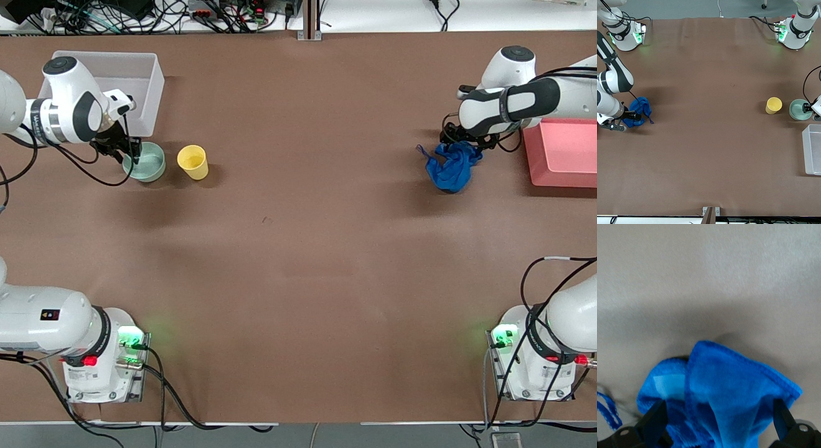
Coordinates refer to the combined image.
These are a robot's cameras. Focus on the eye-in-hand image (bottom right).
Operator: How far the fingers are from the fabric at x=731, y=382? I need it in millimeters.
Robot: Close to 38 mm.
